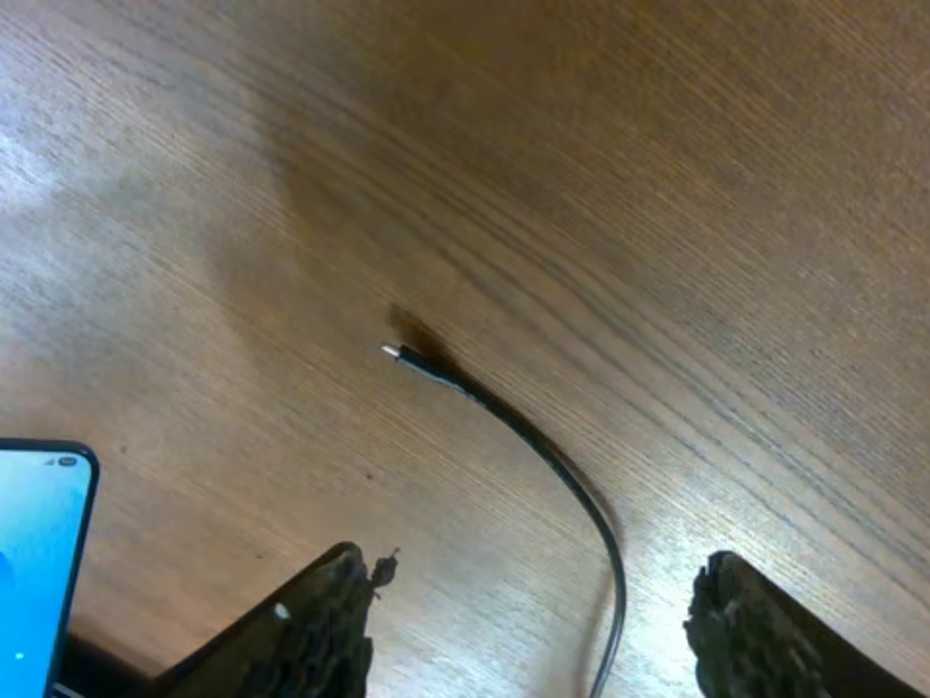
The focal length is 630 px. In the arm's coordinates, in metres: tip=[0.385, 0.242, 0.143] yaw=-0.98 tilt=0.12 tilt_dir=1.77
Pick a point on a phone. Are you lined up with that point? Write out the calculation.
Phone: at (10, 485)
Going straight down, the gripper lands at: (588, 291)
Error right in the picture ≈ -0.172 m
Error up in the picture ≈ -0.043 m
Picture right, in the arm's axes = (cos(yaw), sin(yaw)) = (cos(-0.98), sin(-0.98)) = (0.557, -0.830)
Picture up, in the arm's axes = (-sin(yaw), cos(yaw)) = (0.830, 0.557)
Move = error right × picture right + error up × picture up = -0.172 × (0.557, -0.830) + (-0.043) × (0.830, 0.557) = (-0.131, 0.119) m
New position = tip + move = (0.385, 0.242) + (-0.131, 0.119) = (0.254, 0.361) m
Length of the move = √((-0.131)² + 0.119²) = 0.177 m
Lined up (within 0.02 m)? 0.177 ≥ 0.02, so no
